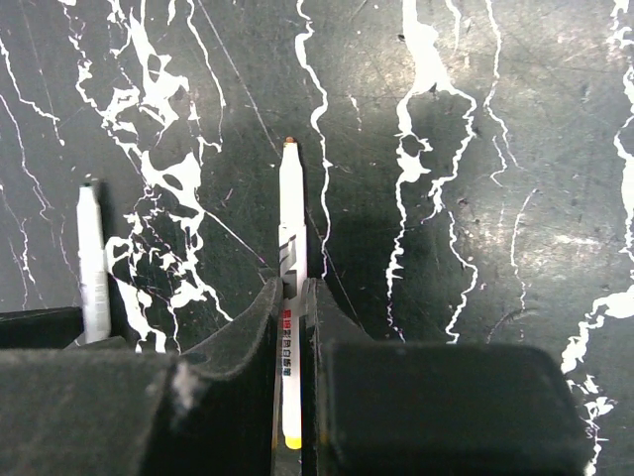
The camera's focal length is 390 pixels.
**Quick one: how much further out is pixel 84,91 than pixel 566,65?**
My estimate is 0.046 m.

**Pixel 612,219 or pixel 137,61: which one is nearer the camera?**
Pixel 612,219, by the look of it.

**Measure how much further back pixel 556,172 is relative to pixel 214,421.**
Estimated 0.069 m.

